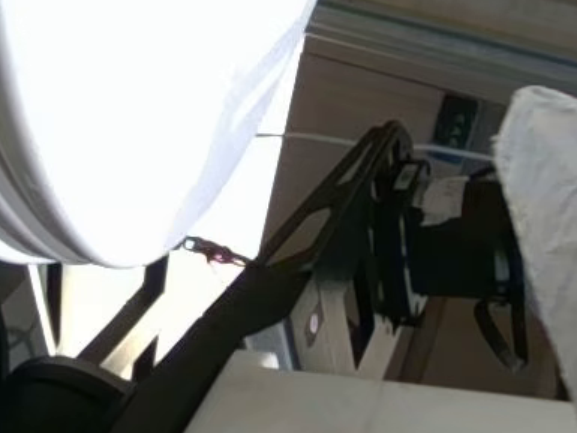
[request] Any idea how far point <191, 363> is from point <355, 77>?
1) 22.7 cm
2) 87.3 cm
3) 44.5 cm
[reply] 2
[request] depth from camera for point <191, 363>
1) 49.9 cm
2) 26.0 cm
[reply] 1
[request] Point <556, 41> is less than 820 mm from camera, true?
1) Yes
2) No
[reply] 2
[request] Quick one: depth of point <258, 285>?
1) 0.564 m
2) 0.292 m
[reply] 1
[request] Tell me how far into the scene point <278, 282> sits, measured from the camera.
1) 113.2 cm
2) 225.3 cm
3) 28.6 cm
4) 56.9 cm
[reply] 4
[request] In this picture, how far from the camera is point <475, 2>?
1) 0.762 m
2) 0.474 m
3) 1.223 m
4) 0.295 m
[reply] 3
